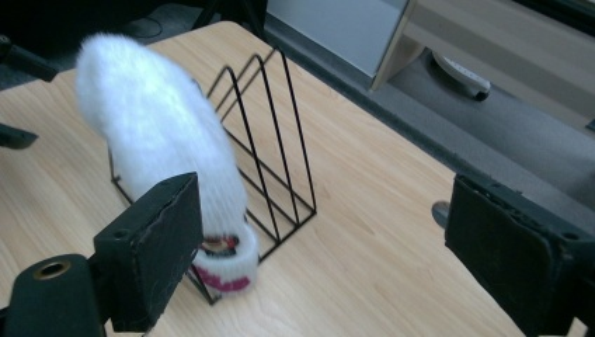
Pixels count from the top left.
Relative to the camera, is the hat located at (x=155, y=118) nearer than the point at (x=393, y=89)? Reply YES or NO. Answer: YES.
